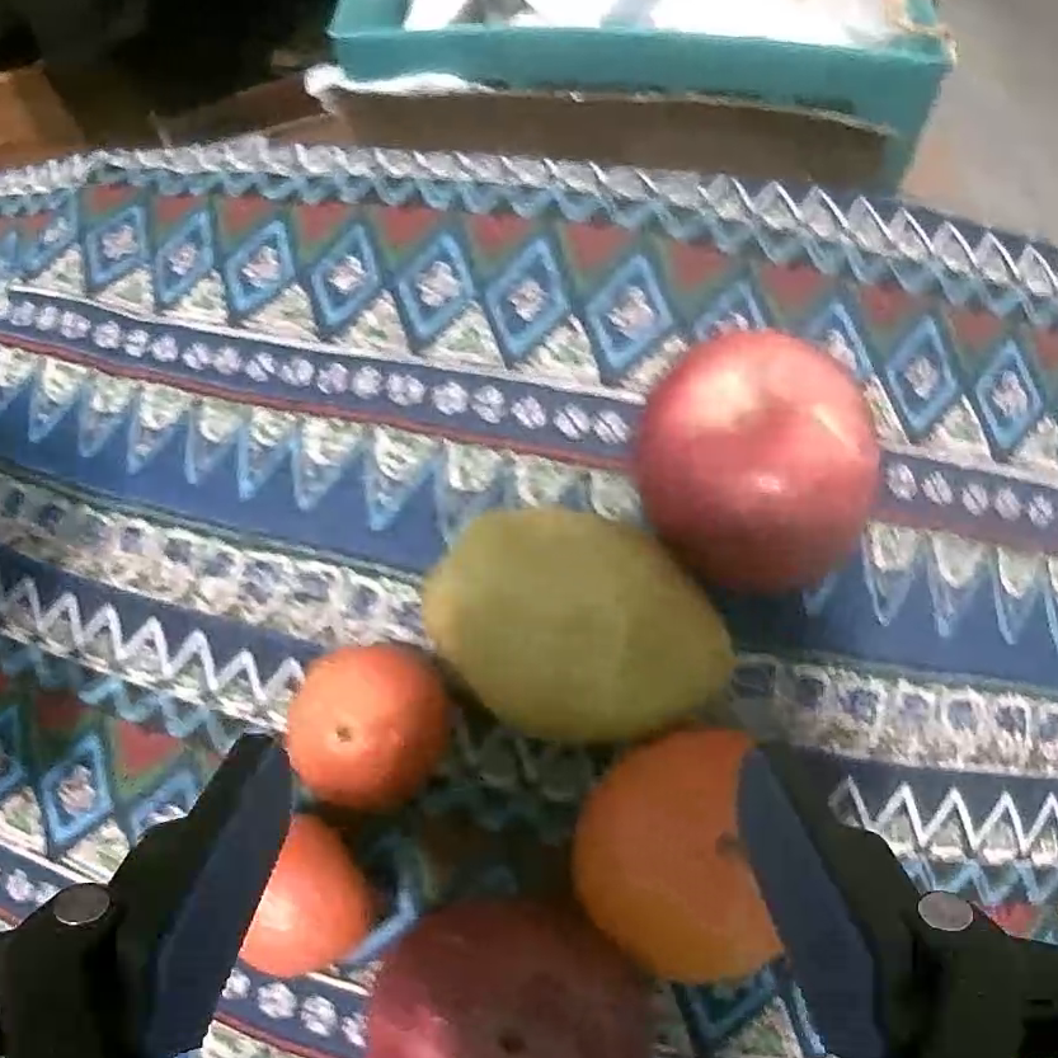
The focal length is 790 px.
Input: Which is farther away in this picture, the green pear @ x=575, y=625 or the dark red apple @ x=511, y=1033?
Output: green pear
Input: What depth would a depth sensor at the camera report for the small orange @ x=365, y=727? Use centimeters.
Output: 19.5
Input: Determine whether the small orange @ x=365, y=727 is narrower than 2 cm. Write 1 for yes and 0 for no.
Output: 0
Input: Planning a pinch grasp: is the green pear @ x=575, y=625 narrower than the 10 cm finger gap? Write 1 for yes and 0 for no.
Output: 1
